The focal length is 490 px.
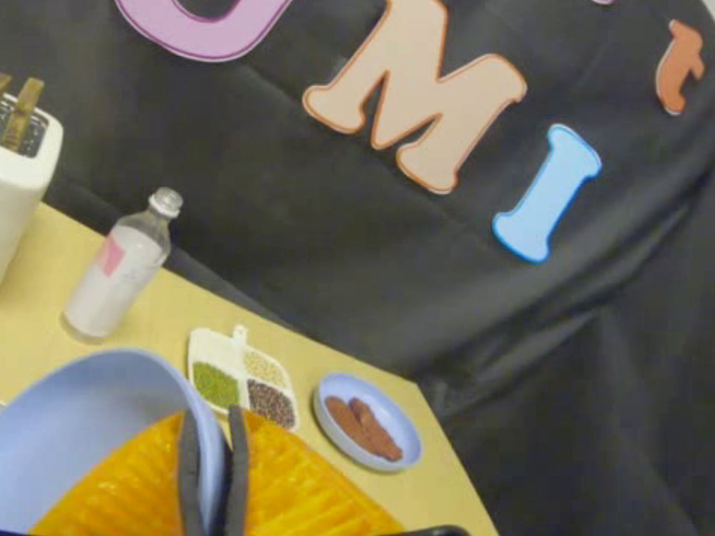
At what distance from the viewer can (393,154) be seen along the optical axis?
2.647 ft

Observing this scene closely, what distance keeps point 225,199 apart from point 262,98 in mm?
197

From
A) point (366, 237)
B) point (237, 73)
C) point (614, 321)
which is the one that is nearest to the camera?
point (237, 73)

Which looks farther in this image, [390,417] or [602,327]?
[602,327]

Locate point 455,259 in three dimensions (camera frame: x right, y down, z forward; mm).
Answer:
(188, -15, 931)

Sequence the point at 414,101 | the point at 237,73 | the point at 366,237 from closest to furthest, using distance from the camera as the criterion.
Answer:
1. the point at 237,73
2. the point at 414,101
3. the point at 366,237

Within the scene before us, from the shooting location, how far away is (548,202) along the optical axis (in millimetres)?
937

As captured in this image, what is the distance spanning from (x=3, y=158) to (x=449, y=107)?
694mm

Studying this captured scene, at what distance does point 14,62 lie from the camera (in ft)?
1.796

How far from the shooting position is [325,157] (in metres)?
0.778

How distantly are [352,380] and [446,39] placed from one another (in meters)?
0.638

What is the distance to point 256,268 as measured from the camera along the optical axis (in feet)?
2.751

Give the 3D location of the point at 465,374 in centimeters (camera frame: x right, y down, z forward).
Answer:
(24.9, 26.7, 105.7)

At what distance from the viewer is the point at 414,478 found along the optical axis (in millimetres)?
635

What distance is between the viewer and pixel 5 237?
0.327 m

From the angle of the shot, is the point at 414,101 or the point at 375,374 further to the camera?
the point at 375,374

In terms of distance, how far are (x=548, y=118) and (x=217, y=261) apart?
689 millimetres

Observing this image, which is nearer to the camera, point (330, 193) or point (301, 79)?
point (301, 79)

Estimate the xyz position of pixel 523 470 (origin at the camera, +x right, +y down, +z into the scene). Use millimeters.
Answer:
(421, 540, 1026)

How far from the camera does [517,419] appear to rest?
1111mm

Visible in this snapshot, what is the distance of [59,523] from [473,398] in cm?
110.6

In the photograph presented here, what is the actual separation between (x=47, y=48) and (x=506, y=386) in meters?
1.195

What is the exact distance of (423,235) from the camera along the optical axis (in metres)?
0.890
